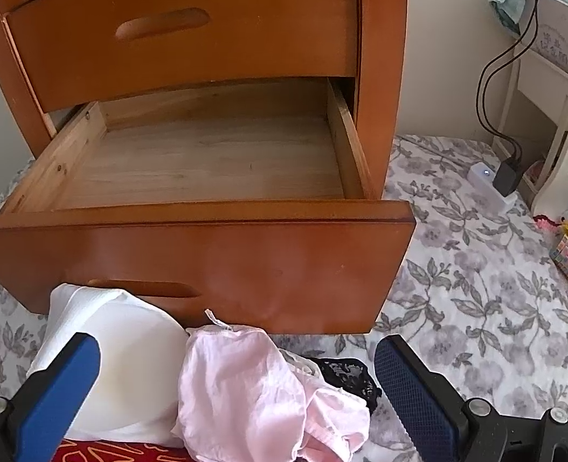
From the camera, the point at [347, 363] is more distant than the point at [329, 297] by 0.125 meters.
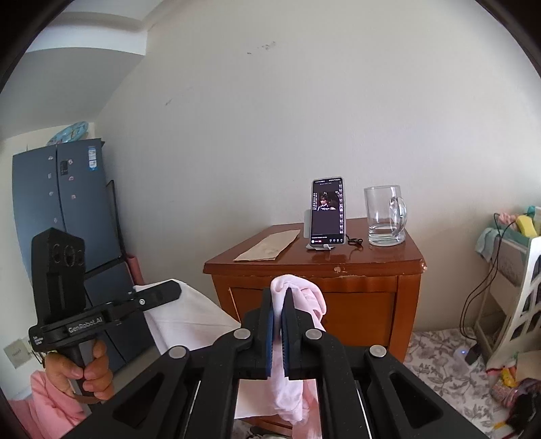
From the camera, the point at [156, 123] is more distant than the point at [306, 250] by 0.484 meters.
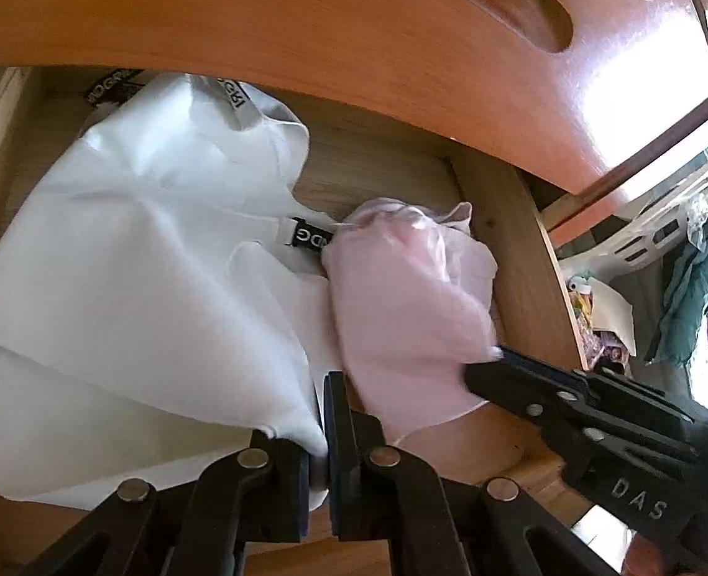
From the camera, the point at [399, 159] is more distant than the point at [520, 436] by 0.063 meters.
